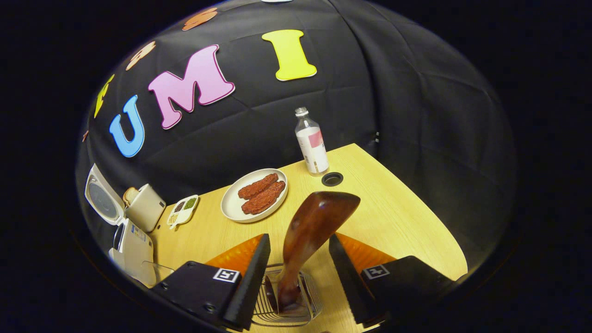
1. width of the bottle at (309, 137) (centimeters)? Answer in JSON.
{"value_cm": 5.6}
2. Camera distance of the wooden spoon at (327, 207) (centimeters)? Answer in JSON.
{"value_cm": 6.9}
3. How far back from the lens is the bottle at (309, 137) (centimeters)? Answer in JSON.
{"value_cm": 32.5}
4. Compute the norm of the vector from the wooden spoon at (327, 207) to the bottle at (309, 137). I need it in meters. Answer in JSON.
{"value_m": 0.277}
